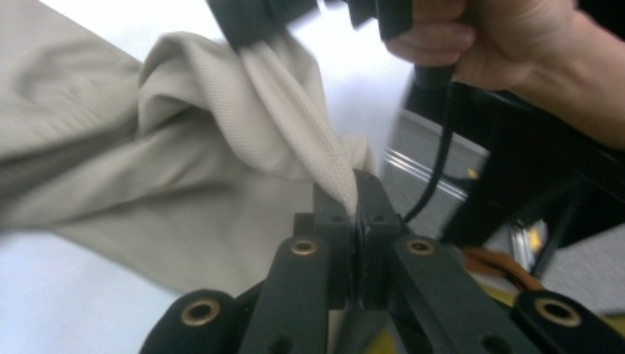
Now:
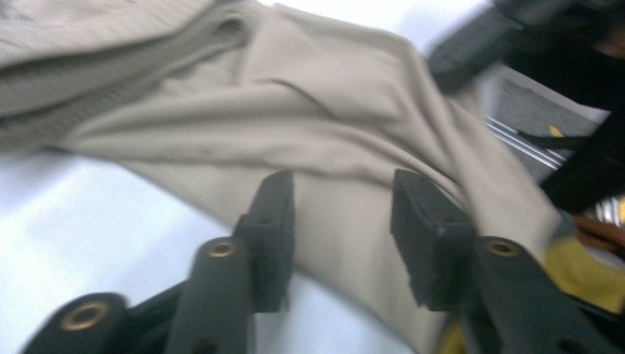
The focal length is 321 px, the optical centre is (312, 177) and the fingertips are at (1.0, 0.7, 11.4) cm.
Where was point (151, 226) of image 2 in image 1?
[84, 284]
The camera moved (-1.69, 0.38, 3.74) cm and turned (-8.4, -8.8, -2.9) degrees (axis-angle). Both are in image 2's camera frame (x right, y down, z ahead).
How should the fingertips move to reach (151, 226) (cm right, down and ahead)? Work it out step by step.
Match in image 1: (84, 284)
Lens distortion: small
Without the rotation = (84, 284) rotated by (8.4, 8.8, 2.9) degrees = (154, 218)
Disparity in y = 218 − 226 = -8 px, too small to triangulate
Depth ≈ 10.1 cm
Right of the camera = (x − centre x) × depth / focal length = (151 − 312) × 10.1 / 321 = -5.1 cm
Down from the camera = (y − centre y) × depth / focal length = (226 − 177) × 10.1 / 321 = 1.5 cm
Offset = (right, down, depth) − fingertips = (-5.1, 1.5, 10.1) − (1.0, 0.7, 11.4) = (-6.1, 0.8, -1.3) cm
Between the fingers? no
